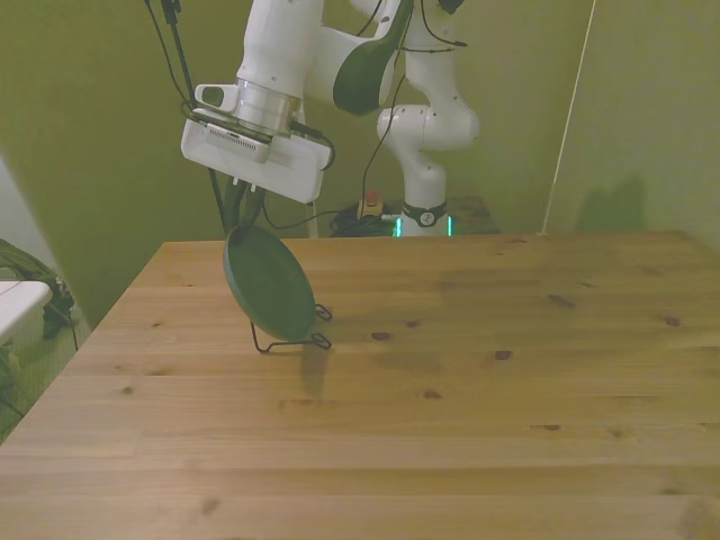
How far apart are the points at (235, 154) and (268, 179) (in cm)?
5.5
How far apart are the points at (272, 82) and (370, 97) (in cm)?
13.4
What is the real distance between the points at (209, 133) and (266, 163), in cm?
8.7
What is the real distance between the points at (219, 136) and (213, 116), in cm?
2.7
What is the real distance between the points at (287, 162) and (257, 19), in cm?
16.6
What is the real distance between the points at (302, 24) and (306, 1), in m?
0.024
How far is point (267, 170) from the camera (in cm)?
58.2
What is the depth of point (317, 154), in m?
0.565
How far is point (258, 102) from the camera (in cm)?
53.3
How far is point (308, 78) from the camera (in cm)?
59.5
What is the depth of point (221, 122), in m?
0.572
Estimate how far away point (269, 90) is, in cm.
52.8
